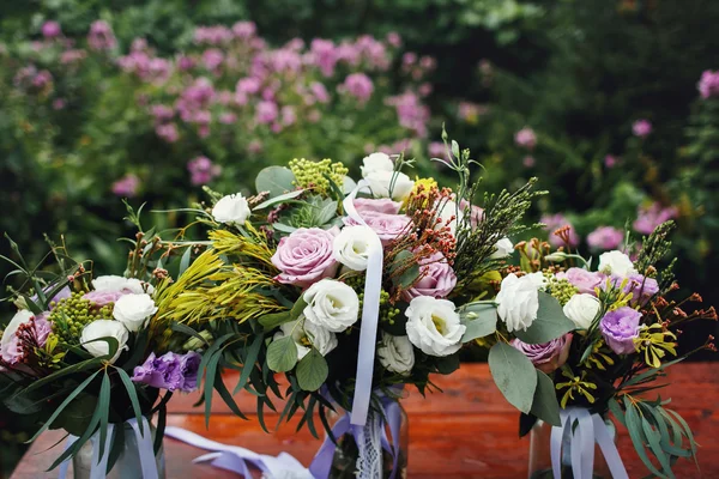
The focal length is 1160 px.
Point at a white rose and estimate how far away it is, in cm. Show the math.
Pixel: (434, 326)
Endpoints: (414, 298), (454, 352)
Apparent size = √((454 − 414)² + (352 − 298)²) = 67 px
Physical size ≈ 6.1 cm
Distance = focal length × physical size ÷ apparent size = 1160 × 6.1 ÷ 67 = 105.6 cm
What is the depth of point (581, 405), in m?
1.125
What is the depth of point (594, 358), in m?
1.095
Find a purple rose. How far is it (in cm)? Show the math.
Pixel: (306, 256)
Endpoints: (275, 278), (338, 232)
Apparent size = √((338 − 275)² + (278 − 232)²) = 78 px
Physical size ≈ 7.2 cm
Distance = focal length × physical size ÷ apparent size = 1160 × 7.2 ÷ 78 = 107.1 cm
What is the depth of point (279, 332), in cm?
110.4
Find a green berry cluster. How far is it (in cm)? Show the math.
Pixel: (76, 316)
Endpoints: (53, 327), (110, 305)
Apparent size = √((110 − 53)² + (327 − 305)²) = 61 px
Physical size ≈ 5.7 cm
Distance = focal length × physical size ÷ apparent size = 1160 × 5.7 ÷ 61 = 108.4 cm
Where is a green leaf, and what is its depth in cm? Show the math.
Pixel: (513, 375)
Endpoints: (497, 343), (530, 410)
Apparent size = √((530 − 497)² + (410 − 343)²) = 75 px
Physical size ≈ 6.7 cm
Distance = focal length × physical size ÷ apparent size = 1160 × 6.7 ÷ 75 = 103.6 cm
